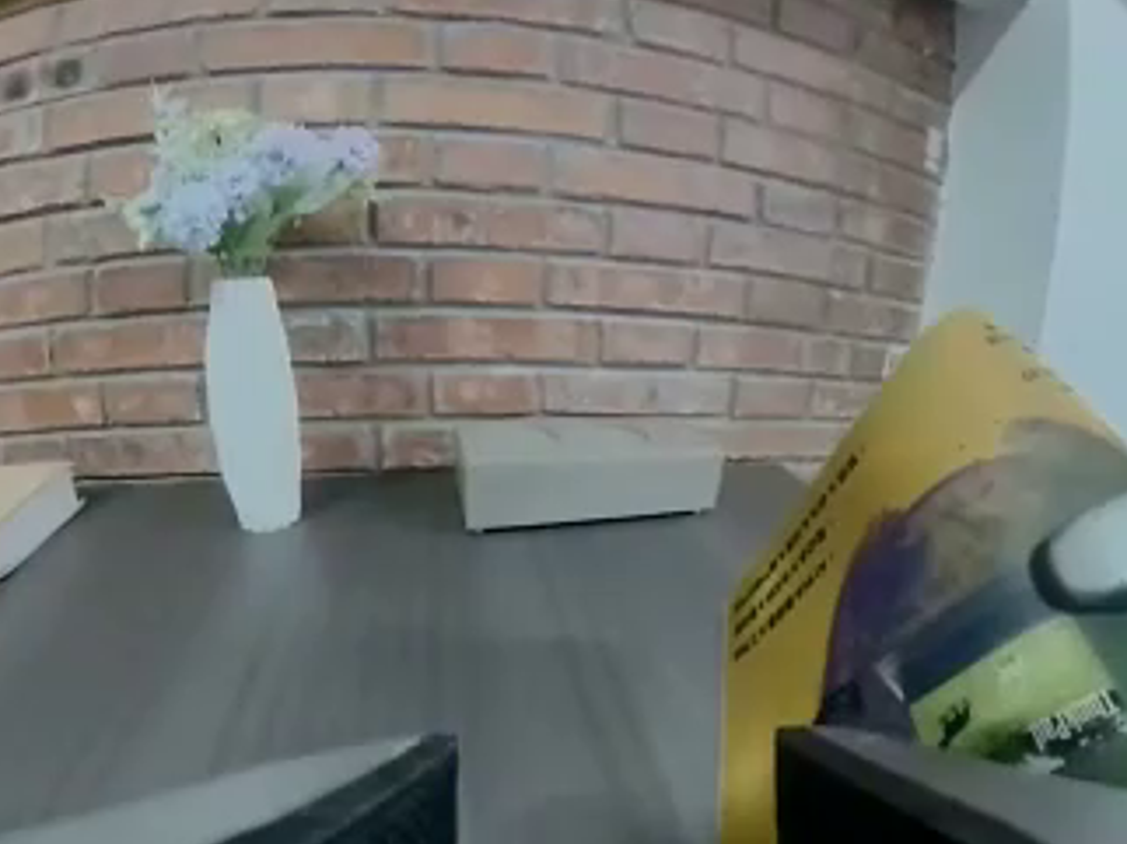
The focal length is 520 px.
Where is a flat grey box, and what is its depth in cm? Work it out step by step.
Pixel: (589, 478)
Edges: (456, 476), (722, 476)
Span in pixels = 722 − 456 = 266 px
Actual span ≈ 24.7 cm
Depth = focal length × actual span / span in pixels = 520 × 24.7 / 266 = 48.3 cm
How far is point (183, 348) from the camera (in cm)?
44.7
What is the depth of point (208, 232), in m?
0.266
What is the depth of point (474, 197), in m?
0.481
